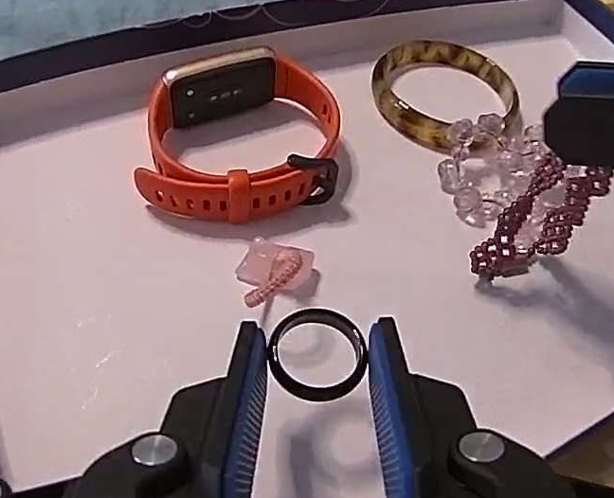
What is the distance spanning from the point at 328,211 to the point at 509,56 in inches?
5.34

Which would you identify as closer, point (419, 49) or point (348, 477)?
point (348, 477)

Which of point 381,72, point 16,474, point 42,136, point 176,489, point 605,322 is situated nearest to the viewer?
point 176,489

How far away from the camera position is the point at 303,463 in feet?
0.47

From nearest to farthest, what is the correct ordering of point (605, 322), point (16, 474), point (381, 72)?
point (16, 474), point (605, 322), point (381, 72)

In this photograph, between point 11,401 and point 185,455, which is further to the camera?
point 11,401

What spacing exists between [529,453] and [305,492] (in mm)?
75

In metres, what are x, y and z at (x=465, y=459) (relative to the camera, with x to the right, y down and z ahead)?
(0.023, 0.031, 0.080)

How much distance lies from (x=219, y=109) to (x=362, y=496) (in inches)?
5.54

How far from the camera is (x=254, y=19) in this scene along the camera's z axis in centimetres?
21.6

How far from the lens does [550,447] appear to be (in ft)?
0.48

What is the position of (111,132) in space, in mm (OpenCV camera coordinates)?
(-73, -43, 206)

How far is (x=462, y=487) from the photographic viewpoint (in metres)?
0.08

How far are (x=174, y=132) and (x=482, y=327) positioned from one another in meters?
0.13

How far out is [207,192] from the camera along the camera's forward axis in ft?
0.57

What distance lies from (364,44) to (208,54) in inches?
2.68

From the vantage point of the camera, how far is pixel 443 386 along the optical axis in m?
0.10

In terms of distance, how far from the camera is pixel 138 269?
0.567 ft

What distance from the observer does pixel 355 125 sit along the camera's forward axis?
217 mm

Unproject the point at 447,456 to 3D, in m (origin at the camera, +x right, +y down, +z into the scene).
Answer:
(0.021, 0.032, 0.083)

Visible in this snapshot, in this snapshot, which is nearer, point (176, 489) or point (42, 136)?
point (176, 489)

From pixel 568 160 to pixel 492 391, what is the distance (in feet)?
0.22

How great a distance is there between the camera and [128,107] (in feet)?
0.70
